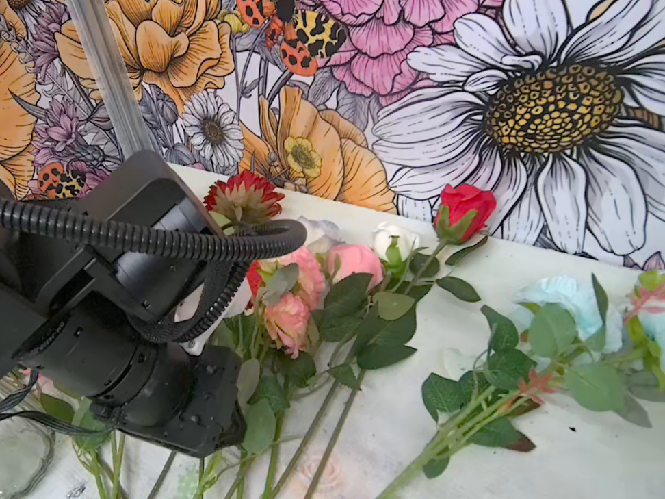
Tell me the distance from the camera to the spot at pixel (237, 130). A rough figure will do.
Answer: About 707 millimeters
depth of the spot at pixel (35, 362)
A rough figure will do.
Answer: About 185 millimeters
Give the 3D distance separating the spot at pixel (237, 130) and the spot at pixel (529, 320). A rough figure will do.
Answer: About 468 millimeters
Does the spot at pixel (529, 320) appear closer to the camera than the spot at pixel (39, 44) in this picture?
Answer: Yes
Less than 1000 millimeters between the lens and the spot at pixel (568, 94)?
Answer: Yes
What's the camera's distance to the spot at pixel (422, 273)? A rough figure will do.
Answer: About 518 millimeters
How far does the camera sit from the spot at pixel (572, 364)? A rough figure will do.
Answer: About 395 millimeters
